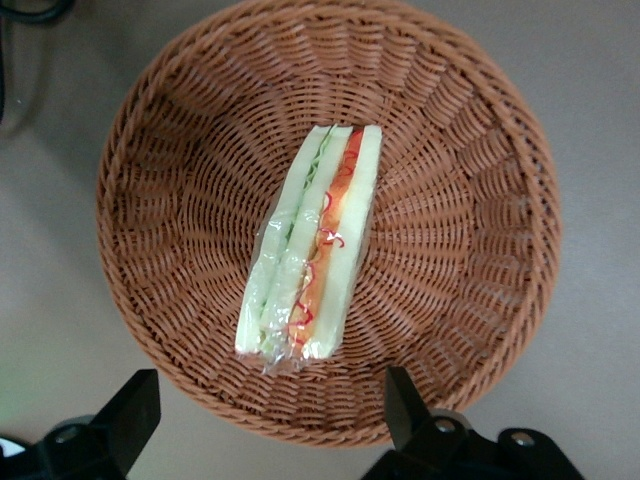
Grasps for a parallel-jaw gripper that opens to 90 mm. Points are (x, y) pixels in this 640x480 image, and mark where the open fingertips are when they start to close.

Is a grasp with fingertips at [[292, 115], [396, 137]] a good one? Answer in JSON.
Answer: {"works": false, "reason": "slips"}

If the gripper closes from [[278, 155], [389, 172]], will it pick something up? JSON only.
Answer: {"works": false, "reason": "off_balance"}

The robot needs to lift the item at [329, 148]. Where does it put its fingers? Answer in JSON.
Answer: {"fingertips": [[231, 255], [375, 302]]}

